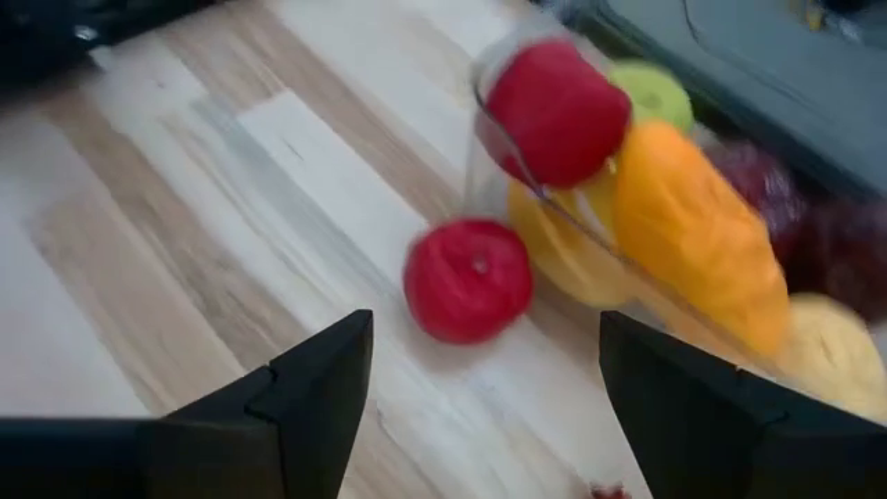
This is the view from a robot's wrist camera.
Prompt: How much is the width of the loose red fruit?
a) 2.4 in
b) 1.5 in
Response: a

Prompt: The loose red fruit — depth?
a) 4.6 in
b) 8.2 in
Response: b

